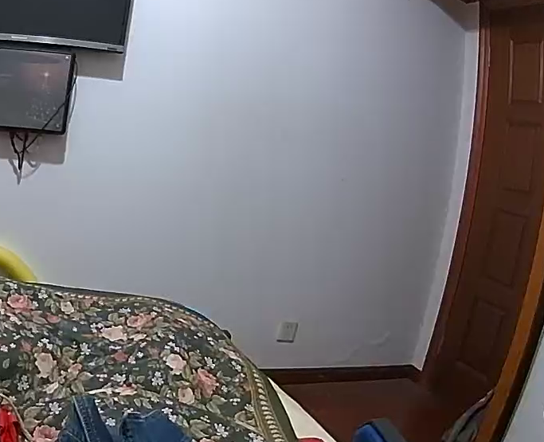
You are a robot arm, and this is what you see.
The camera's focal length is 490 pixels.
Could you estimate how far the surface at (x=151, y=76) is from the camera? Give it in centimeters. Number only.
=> 168
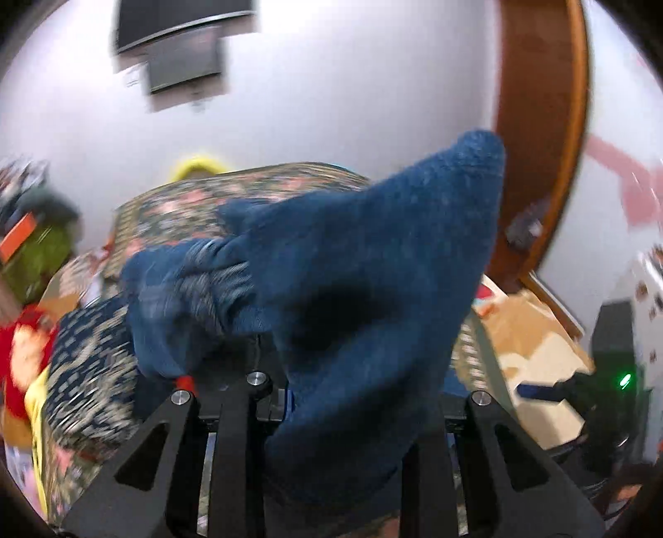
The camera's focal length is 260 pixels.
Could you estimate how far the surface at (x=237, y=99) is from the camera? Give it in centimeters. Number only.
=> 99
